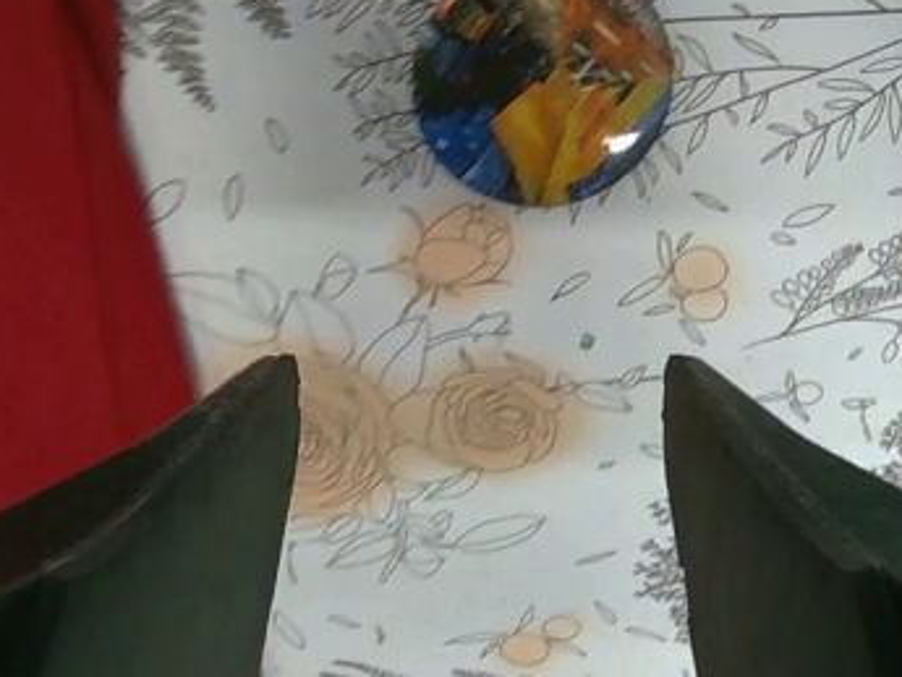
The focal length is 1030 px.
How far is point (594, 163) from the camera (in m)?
0.177
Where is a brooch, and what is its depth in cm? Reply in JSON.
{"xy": [545, 77], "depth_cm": 16.9}
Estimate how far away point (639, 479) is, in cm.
21.6
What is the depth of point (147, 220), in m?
0.188
